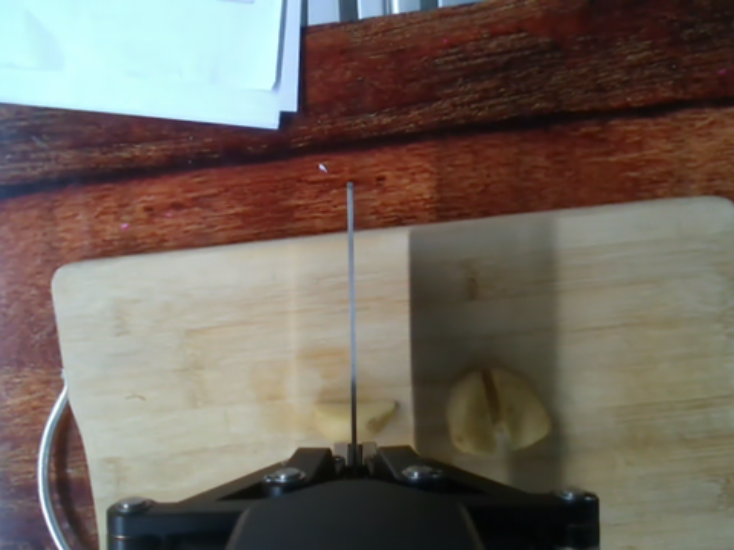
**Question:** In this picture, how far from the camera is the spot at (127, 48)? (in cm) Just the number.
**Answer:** 34.0

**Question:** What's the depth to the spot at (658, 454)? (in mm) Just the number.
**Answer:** 343

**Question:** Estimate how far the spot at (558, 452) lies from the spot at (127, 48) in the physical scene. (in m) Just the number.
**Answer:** 0.292

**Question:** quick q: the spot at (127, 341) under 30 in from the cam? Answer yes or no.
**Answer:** yes

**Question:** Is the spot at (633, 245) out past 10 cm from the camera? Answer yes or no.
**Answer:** yes

